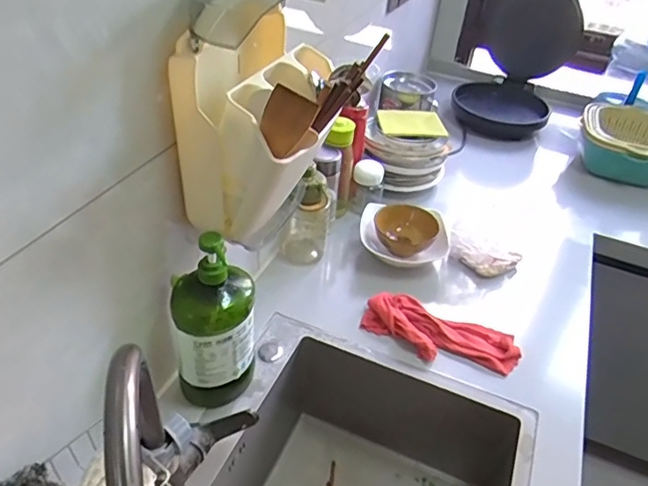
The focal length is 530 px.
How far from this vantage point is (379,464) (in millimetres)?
947

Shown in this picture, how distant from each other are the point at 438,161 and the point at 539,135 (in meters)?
0.505

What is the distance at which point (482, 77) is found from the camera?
168.7 cm

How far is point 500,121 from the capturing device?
1.433m

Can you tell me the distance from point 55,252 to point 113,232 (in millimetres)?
85

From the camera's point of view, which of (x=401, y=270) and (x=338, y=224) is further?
(x=338, y=224)

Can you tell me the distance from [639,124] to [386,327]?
3.581 feet

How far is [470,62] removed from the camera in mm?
1694

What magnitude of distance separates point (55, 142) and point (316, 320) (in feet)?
1.794

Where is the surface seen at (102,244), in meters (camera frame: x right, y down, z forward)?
(-0.239, 0.001, 0.580)

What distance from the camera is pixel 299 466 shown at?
0.928m

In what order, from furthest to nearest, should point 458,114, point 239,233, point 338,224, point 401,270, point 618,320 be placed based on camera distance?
point 458,114
point 618,320
point 338,224
point 401,270
point 239,233

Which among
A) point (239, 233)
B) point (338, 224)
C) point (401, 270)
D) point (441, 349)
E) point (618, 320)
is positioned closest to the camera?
point (239, 233)

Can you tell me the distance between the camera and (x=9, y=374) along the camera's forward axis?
50.5 cm

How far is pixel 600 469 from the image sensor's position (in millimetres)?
1616

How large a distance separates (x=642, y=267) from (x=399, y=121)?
643 millimetres

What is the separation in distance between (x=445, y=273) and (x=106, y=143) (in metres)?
0.717

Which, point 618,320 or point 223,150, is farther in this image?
point 618,320

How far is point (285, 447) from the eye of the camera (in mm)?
952

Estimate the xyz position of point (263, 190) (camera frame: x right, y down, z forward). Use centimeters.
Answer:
(-6.9, -6.0, 60.9)

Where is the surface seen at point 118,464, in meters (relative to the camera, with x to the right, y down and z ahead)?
(-0.138, 0.149, 0.360)

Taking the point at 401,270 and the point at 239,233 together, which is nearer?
the point at 239,233

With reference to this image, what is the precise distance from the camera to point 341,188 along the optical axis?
1092 mm
